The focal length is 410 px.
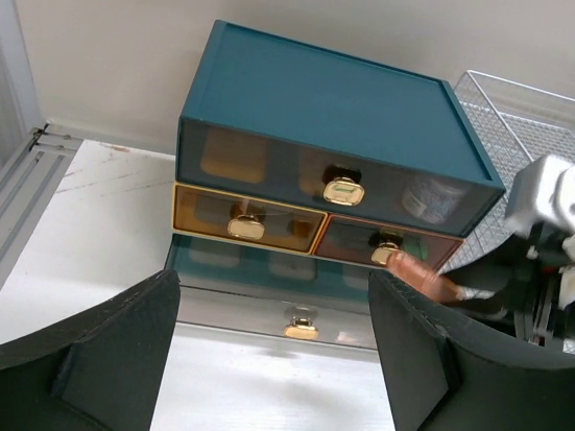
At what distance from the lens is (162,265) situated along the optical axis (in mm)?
519

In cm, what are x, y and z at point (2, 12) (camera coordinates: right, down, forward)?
(-41.0, -29.2, 59.5)

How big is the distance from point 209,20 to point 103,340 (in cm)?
56.3

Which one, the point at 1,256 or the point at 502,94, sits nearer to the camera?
the point at 1,256

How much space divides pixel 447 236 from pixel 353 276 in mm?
165

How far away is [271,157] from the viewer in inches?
15.39

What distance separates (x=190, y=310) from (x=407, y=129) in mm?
324

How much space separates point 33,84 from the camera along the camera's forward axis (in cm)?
63.3

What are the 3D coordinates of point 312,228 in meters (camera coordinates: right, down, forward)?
(0.028, 0.014, 0.454)

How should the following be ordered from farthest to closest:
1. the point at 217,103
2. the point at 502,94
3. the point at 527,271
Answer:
the point at 502,94 → the point at 217,103 → the point at 527,271

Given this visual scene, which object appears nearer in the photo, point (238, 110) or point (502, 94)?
point (238, 110)

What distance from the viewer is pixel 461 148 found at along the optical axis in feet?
1.481

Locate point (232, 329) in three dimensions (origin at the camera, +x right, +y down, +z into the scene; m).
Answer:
(-0.066, 0.136, 0.481)

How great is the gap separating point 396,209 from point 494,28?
1.088ft

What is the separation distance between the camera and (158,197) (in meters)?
0.600

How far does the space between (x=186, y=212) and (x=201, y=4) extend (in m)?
0.298

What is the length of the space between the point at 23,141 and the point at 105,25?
0.233 metres

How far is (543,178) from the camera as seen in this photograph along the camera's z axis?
8.29 inches

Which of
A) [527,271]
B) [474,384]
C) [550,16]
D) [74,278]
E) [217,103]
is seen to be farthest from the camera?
[550,16]

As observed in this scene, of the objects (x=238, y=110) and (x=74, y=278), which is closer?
(x=238, y=110)

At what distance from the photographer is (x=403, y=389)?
104mm

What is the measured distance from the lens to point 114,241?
527mm

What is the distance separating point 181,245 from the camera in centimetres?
54.5
